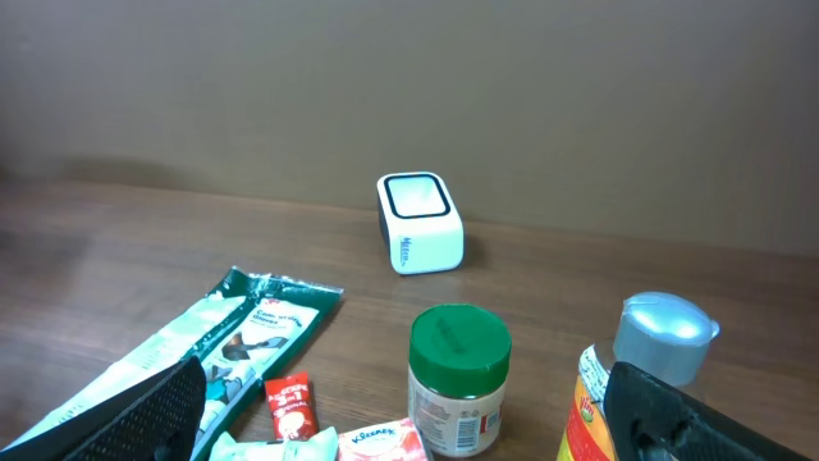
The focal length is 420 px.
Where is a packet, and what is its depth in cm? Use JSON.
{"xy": [288, 401], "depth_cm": 30.9}
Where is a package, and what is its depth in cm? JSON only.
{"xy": [381, 442], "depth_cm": 25.8}
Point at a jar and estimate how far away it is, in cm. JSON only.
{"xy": [458, 339], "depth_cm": 26.6}
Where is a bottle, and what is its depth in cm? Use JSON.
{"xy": [667, 332], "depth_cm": 17.1}
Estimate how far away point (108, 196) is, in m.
0.73
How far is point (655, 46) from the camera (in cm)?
48.3
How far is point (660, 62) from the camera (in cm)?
48.9
